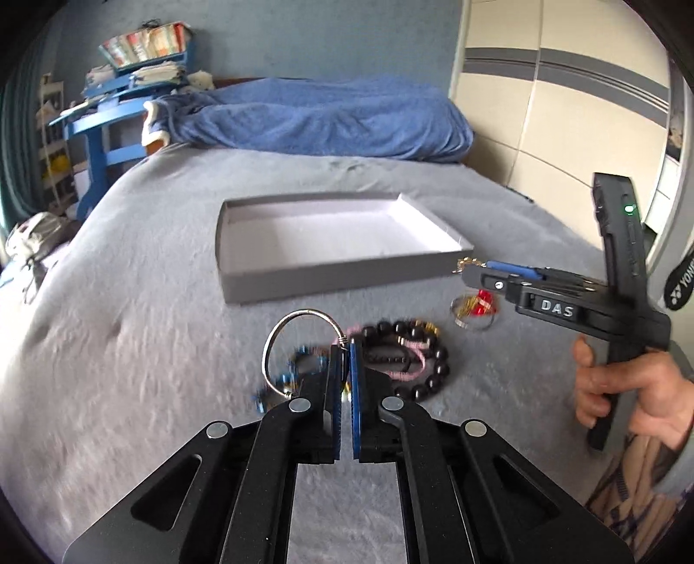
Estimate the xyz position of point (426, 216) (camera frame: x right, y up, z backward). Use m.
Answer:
(0.122, 0.108, -0.390)

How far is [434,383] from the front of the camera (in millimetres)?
183

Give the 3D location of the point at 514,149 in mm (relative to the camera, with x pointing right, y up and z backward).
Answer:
(1042, 859, -1268)

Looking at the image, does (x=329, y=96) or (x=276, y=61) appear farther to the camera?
(x=276, y=61)

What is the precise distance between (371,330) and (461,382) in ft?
0.282

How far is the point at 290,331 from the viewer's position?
0.219 metres

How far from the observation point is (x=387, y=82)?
106.4cm

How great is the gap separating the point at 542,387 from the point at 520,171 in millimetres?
1606

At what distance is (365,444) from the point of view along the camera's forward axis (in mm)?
63

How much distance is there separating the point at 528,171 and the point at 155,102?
189.1 cm

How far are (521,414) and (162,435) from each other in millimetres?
264

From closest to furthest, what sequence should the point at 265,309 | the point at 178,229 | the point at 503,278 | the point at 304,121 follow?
the point at 503,278 < the point at 265,309 < the point at 178,229 < the point at 304,121

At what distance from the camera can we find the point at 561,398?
0.174 m

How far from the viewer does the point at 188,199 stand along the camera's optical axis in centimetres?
42.0

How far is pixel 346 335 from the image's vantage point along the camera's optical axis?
0.719ft

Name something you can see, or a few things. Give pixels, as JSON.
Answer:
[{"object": "black bead bracelet", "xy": [427, 360]}, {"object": "blue bead bracelet", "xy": [299, 362]}, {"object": "silver wire bangle", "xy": [299, 319]}]

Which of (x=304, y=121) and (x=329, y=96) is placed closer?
(x=304, y=121)

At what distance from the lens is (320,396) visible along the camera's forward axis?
8.3 cm
